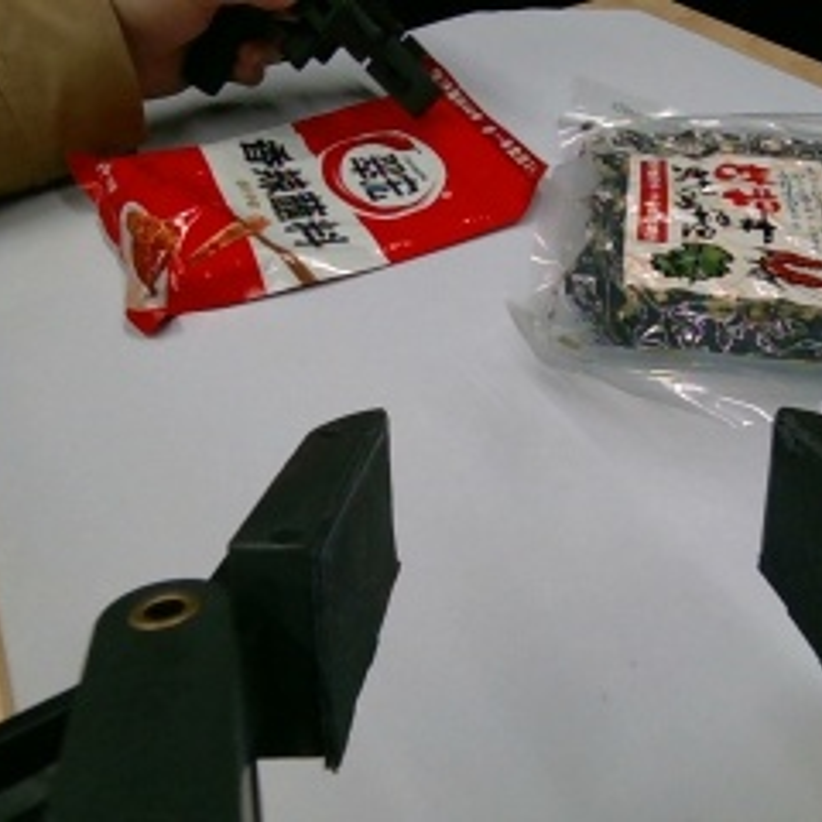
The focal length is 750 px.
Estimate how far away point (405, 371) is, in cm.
30.2
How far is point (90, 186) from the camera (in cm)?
37.9
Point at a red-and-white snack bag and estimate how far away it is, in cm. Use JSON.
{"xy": [248, 217], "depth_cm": 36.1}
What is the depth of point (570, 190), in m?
0.371
